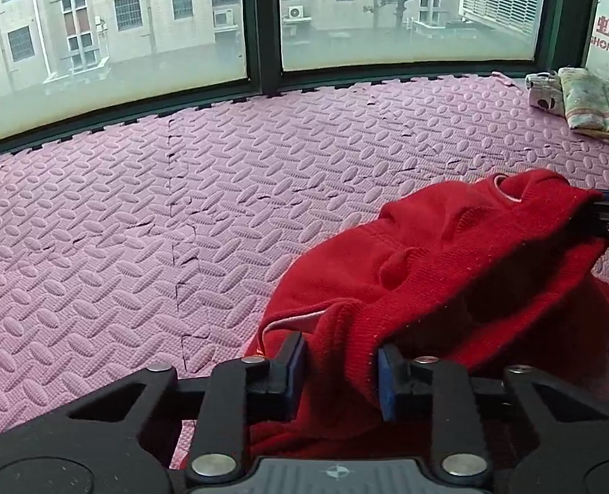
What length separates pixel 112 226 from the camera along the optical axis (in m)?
0.406

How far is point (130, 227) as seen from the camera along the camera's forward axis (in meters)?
0.404

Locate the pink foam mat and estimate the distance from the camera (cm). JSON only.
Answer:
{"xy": [135, 237], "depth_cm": 39.3}

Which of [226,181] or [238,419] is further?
[226,181]

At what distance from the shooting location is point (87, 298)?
0.331 metres

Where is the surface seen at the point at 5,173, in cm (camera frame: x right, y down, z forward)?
(-44.9, -10.5, 51.9)

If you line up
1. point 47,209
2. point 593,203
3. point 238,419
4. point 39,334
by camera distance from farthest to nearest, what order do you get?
1. point 47,209
2. point 39,334
3. point 593,203
4. point 238,419

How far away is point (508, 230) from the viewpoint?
16.4cm

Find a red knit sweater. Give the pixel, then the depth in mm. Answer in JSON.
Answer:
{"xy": [453, 271], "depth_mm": 151}

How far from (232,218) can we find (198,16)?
0.391m

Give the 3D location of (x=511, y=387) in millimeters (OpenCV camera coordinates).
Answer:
(45, 32, 83)

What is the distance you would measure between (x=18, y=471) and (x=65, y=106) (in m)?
0.714

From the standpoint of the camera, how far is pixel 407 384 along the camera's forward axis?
99mm

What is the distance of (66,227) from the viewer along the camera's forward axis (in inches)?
16.16

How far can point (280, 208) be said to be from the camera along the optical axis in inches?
16.24

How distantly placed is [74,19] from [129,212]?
37.8 centimetres

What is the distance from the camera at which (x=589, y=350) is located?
0.725 ft

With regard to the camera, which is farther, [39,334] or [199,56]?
[199,56]

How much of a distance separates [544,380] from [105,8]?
703 millimetres
